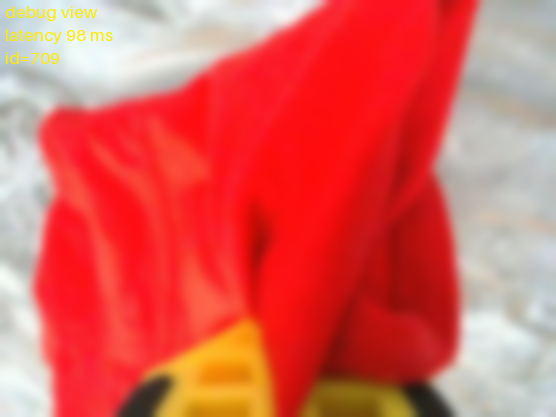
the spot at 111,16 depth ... 9.5 in
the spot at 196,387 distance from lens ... 2.4 in
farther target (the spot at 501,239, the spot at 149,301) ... the spot at 149,301
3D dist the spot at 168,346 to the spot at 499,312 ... 7.1 in
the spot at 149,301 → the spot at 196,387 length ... 6.1 in
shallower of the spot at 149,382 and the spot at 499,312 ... the spot at 149,382
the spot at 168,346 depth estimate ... 7.6 in
